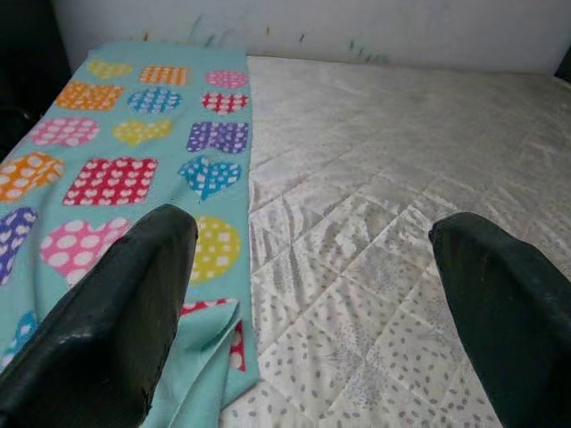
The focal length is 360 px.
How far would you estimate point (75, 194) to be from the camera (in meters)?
0.617

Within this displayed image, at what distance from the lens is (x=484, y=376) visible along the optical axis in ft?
0.261

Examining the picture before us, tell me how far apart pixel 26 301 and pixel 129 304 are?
49.8cm

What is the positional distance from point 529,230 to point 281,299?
51.5cm

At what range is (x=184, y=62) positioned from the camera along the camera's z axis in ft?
3.634

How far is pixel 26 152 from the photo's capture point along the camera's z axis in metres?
0.683

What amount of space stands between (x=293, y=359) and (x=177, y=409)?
0.152 meters

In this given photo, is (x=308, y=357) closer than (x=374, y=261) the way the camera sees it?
Yes

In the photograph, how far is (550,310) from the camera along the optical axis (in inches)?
2.40

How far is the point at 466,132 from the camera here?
0.987 m

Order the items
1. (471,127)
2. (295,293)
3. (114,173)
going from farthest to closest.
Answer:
(471,127)
(114,173)
(295,293)

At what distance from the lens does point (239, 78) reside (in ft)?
3.521

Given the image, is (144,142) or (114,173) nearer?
(114,173)

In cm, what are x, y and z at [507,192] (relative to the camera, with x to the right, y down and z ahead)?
(48.2, -4.0, 78.4)

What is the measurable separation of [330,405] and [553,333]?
40.6cm

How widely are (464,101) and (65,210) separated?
3.812 feet

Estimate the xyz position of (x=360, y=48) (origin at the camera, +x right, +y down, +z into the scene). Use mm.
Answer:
(271, -601, 1324)

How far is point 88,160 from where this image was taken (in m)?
0.692

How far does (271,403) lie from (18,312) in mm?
325

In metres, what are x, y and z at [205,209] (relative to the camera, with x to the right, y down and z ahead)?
(-0.144, -0.002, 0.627)

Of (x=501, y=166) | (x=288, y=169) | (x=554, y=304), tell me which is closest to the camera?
(x=554, y=304)

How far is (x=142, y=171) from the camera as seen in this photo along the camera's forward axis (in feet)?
2.246
